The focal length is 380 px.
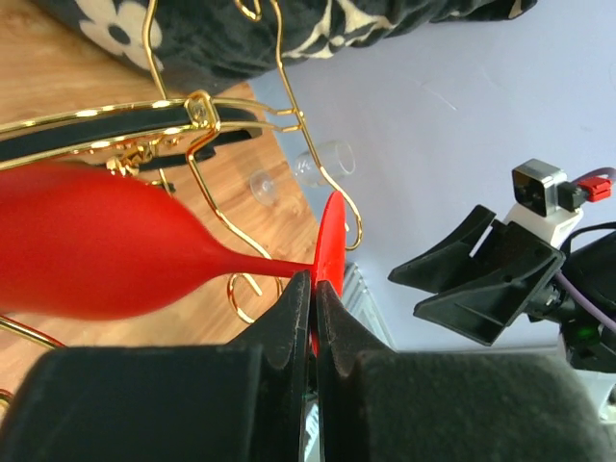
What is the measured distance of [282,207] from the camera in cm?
72.7

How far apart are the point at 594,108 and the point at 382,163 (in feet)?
1.164

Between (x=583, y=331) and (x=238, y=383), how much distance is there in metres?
0.454

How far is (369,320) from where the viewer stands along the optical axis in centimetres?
90.5

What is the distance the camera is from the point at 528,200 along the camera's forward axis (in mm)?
345

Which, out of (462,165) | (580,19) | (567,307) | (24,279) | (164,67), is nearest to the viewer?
(24,279)

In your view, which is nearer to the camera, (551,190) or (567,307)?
(551,190)

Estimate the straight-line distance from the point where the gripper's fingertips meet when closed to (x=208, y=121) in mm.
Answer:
111

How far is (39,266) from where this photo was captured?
0.158 metres

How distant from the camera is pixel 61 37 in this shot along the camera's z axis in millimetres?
444

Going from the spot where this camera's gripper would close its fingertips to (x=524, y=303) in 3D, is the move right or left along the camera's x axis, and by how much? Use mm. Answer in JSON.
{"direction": "right", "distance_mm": 179}

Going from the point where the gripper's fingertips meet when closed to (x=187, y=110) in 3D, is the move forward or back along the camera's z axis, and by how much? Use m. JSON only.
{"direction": "forward", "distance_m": 0.049}

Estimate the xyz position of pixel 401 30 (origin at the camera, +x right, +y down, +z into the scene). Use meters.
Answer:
(0.109, -0.252, 0.461)

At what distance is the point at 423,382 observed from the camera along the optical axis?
32 mm

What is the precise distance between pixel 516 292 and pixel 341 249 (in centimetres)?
21.0

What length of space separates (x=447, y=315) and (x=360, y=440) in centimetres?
31.3

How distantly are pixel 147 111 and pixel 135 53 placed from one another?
315 millimetres

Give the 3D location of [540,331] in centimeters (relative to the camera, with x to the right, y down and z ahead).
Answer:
(49.3, 21.1, 81.0)

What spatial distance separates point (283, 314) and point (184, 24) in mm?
409

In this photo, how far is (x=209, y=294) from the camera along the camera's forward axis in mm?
540

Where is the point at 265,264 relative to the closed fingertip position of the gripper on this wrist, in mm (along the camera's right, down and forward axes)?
(-21, -5, 20)

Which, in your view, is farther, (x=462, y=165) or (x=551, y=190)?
(x=462, y=165)

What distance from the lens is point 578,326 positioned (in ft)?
1.249

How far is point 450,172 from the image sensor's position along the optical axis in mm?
720

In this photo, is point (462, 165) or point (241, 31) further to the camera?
point (462, 165)

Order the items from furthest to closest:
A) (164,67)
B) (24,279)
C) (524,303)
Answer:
(164,67), (524,303), (24,279)

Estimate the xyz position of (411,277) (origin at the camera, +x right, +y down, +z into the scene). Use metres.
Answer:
(0.095, 0.042, 0.367)
